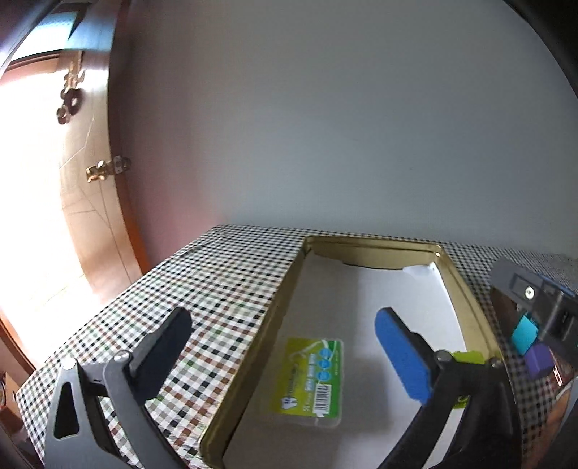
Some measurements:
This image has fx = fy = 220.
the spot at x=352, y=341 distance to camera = 190 millimetres.
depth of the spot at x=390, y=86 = 303 millimetres.
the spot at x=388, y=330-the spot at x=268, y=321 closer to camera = The spot at x=388, y=330.
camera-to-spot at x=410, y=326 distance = 193 millimetres.
